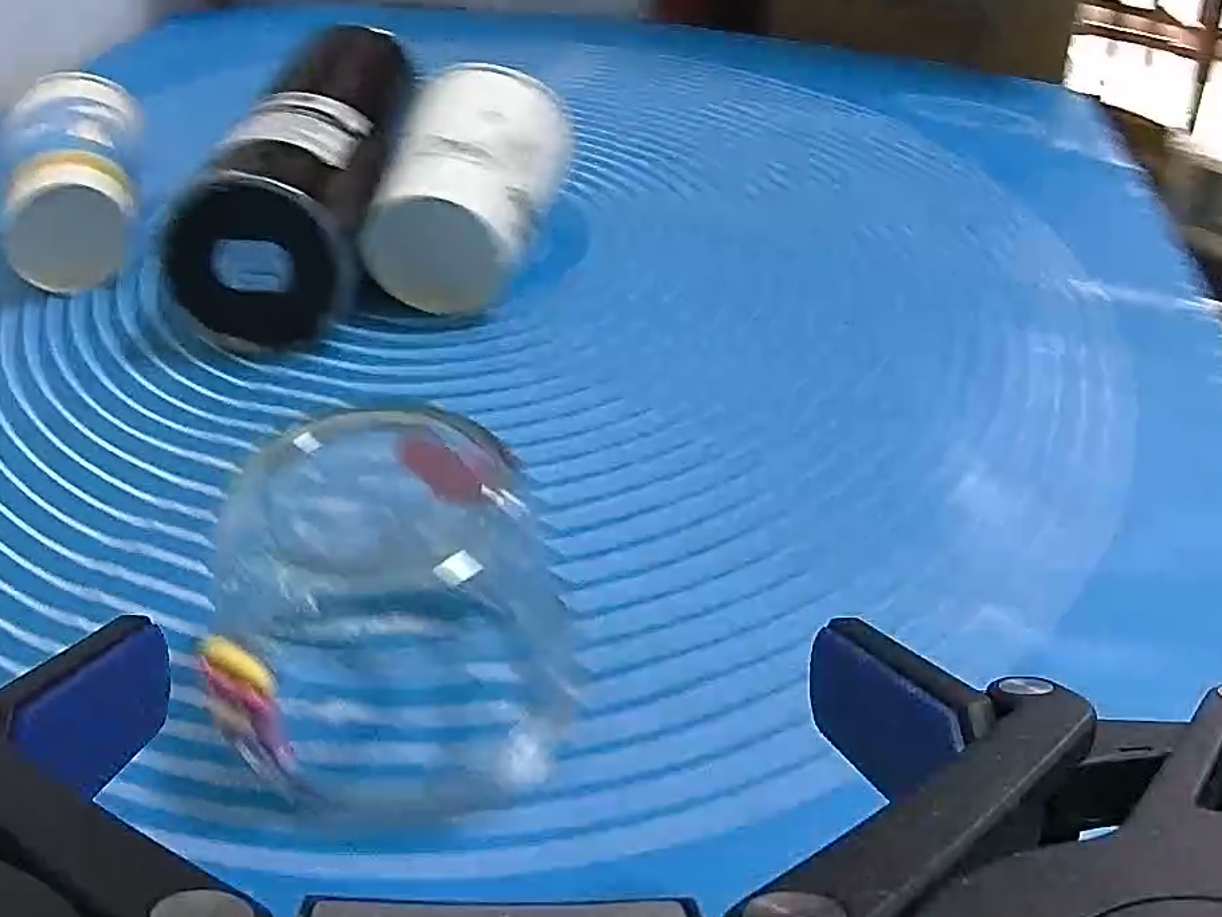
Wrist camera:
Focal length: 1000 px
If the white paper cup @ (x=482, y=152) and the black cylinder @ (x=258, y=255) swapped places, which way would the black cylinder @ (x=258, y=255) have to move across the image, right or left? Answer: right
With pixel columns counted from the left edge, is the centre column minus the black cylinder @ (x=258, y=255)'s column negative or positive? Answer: positive
